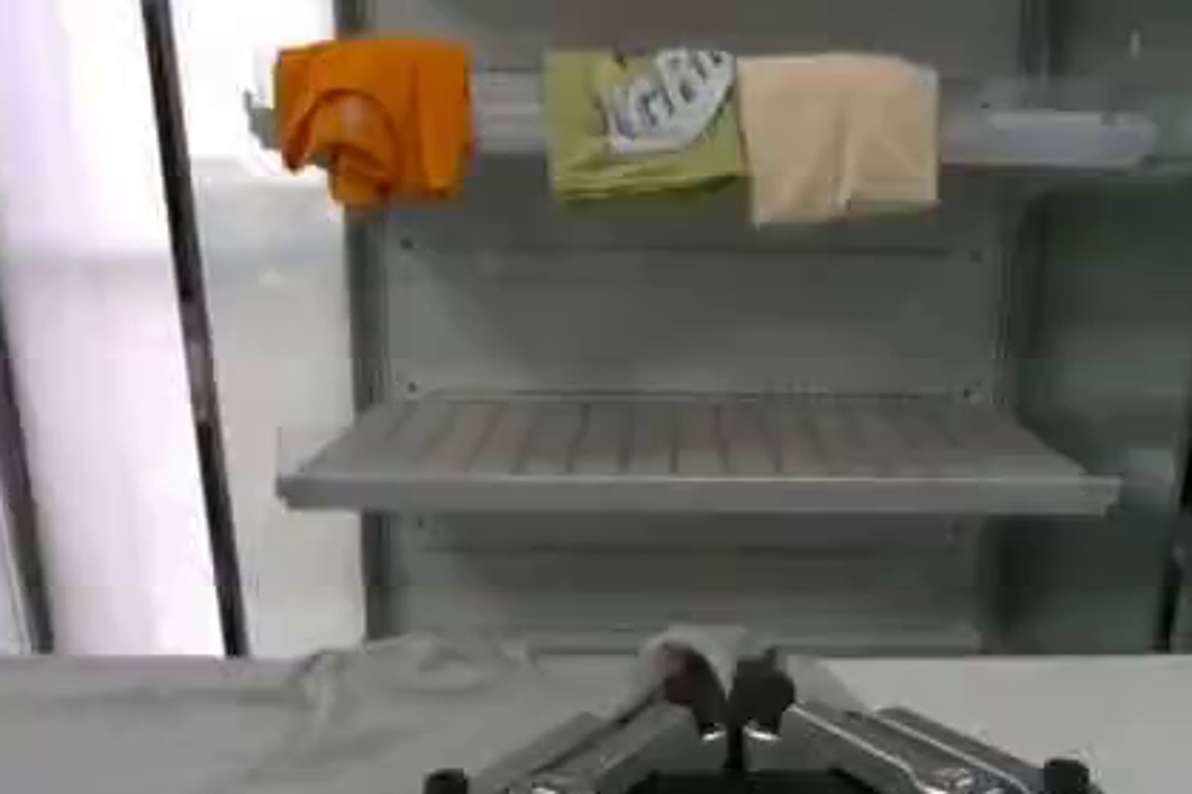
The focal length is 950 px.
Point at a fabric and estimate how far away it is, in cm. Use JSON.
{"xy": [371, 95], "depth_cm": 87.4}
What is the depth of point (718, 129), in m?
0.902
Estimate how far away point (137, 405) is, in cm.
157.3
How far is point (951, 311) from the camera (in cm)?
132.8
